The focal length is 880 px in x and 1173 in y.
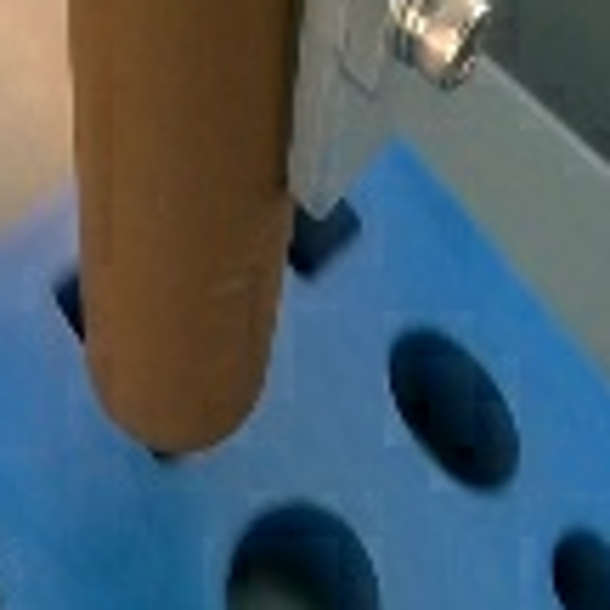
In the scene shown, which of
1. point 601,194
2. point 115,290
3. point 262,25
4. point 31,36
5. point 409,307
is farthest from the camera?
point 601,194

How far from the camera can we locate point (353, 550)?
259 millimetres

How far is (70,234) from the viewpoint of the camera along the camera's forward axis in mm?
270

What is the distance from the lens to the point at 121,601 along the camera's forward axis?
0.233m

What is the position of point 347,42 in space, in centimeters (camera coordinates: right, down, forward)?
(0.5, -2.5, 11.3)

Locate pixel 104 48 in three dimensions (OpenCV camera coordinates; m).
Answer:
(-0.028, -0.027, 0.120)

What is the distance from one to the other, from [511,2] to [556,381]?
153 millimetres

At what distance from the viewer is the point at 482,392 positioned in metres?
0.287

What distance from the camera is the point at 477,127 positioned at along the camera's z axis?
15.16 inches

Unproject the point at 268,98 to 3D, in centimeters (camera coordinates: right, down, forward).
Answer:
(-0.5, -2.2, 12.4)

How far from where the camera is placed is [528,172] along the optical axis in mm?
381

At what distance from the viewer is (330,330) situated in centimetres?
27.6

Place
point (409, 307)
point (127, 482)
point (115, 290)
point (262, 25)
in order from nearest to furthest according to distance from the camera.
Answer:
point (262, 25)
point (115, 290)
point (127, 482)
point (409, 307)

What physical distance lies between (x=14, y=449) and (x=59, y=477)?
0.047 ft

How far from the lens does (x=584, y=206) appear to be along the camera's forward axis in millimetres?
379

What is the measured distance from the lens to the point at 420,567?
0.254 metres

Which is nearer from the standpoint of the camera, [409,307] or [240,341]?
[240,341]

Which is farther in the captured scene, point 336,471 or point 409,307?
point 409,307

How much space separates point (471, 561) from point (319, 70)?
165 millimetres

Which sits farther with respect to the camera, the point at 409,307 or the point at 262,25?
the point at 409,307

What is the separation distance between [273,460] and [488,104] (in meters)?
0.188

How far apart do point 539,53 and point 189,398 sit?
0.272 m

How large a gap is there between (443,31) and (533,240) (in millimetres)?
268
